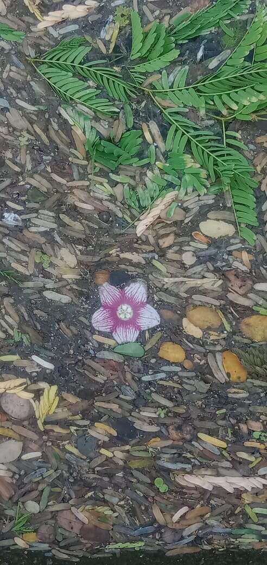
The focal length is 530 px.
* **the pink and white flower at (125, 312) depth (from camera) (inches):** 12
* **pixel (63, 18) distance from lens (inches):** 12
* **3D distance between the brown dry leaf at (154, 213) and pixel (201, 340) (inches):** 3
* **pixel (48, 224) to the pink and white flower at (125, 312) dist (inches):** 3
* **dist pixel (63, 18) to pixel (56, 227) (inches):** 5
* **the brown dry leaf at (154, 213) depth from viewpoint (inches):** 12
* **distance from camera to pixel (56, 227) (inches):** 13
